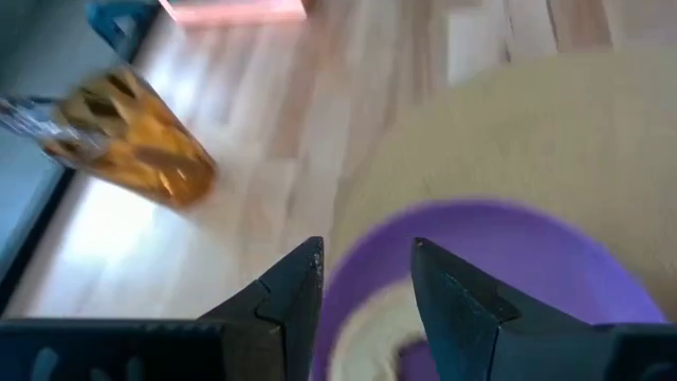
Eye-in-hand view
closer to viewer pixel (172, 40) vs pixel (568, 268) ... pixel (568, 268)
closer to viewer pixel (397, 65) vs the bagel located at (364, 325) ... bagel located at (364, 325)
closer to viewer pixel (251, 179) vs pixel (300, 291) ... pixel (300, 291)
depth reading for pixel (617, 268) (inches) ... 7
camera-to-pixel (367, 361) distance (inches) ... 8
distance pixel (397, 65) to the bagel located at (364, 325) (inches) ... 10
